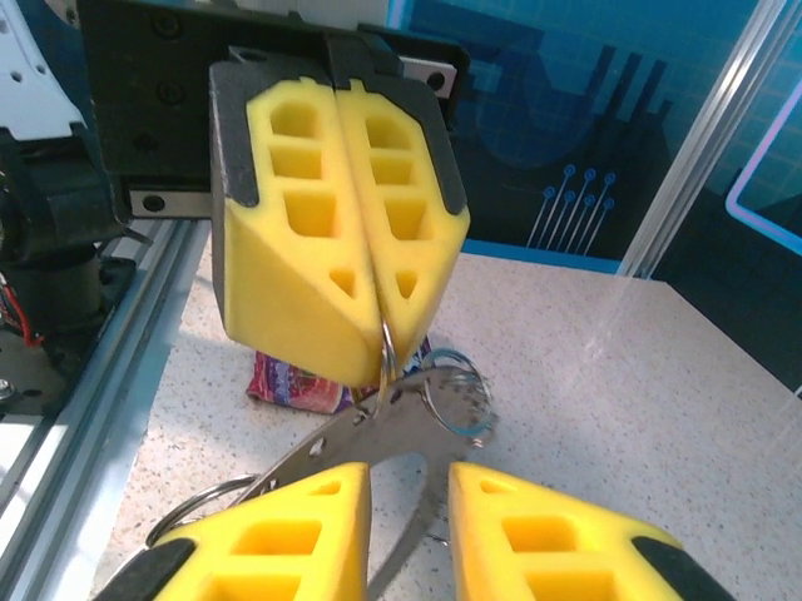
What is the forward (approach-axis) distance from the jaw tips to the purple packet at pixel x=291, y=380? Roughly is fine. Don't use digits. -> Twenty-five centimetres.
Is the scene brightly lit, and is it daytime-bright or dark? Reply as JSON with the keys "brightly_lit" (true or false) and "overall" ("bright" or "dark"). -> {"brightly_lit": true, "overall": "bright"}
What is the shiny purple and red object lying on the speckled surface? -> A small wrapped packet
How far should the hand move laterally to line up with the purple packet at pixel x=291, y=380? Roughly is fine. Don't use digits. -> Nine centimetres left.
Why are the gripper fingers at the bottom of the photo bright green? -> They aren't green; the gripper fingers at the bottom are yellow.
